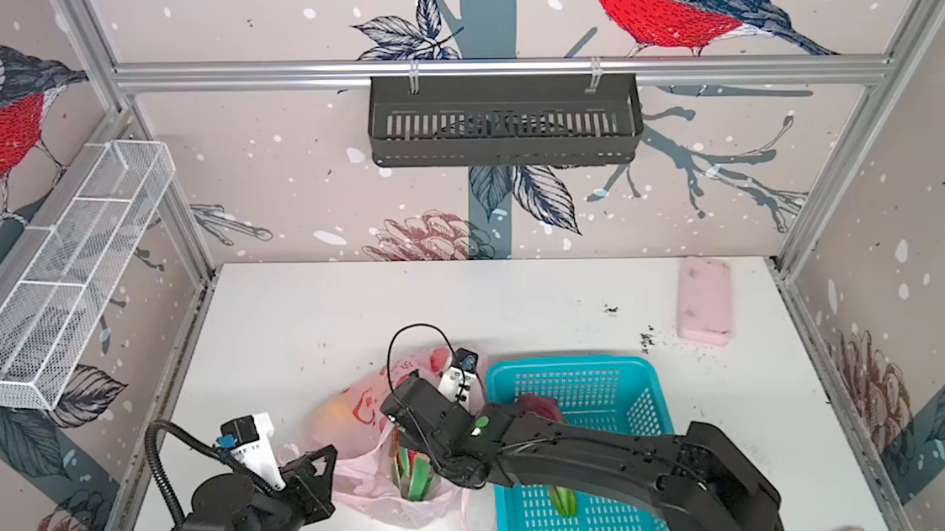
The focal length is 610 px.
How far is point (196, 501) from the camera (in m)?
0.58
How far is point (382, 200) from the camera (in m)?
1.15
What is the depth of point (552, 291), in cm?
121.3
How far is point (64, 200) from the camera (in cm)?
83.3
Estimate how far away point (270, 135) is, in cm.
108.0
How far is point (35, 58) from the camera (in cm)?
82.6
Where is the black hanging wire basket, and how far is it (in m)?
(464, 119), 1.100 m
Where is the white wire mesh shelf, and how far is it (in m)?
(38, 329), 0.739 m
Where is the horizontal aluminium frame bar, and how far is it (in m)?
(124, 73), 0.963 m
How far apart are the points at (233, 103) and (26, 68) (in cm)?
29.5
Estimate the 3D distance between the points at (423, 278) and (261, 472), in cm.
65.3
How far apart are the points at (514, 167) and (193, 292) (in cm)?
71.5
